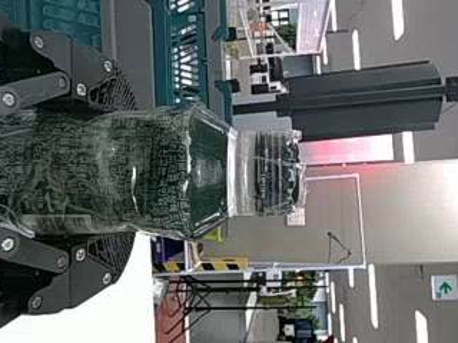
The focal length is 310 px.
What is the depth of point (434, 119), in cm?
149.3
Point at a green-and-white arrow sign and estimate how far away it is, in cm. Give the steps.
Location: (445, 289)
Edges: (445, 275), (445, 300)
Size in the image = 300 - 275 = 25 px
True size ≈ 23.6 cm
Distance from the camera = focal length * true size / size in the image = 310 * 23.6 / 25 = 292.6 cm
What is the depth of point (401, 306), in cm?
364.9
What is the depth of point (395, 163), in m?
2.12
